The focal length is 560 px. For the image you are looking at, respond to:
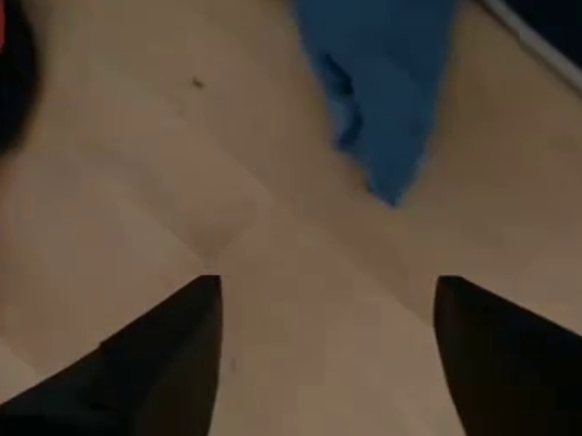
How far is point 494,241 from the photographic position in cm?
26.3

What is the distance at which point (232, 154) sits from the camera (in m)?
0.26

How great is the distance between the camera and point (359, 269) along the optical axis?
259 mm

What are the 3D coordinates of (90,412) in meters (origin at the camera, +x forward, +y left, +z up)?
(0.058, 0.021, -0.020)

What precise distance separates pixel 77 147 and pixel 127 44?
53mm

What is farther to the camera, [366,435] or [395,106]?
[366,435]

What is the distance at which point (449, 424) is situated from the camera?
0.850 ft

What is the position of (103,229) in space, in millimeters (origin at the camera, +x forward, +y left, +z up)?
(253, 85, -5)

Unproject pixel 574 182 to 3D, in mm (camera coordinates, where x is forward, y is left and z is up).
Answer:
(266, -133, 17)

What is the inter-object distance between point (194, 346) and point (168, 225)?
0.18 metres

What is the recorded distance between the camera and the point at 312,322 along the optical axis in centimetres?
25.7

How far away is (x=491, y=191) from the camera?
264mm

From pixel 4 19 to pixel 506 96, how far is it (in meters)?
0.23

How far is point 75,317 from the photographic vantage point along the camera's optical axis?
25.1cm

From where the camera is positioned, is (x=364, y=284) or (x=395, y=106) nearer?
(x=395, y=106)

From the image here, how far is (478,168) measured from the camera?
10.38 inches

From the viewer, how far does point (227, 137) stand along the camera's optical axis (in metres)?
0.26

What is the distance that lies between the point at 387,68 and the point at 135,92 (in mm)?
115

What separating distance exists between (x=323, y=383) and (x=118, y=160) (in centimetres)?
13.8

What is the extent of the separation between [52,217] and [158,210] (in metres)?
0.05

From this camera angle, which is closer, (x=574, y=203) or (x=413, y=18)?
(x=413, y=18)
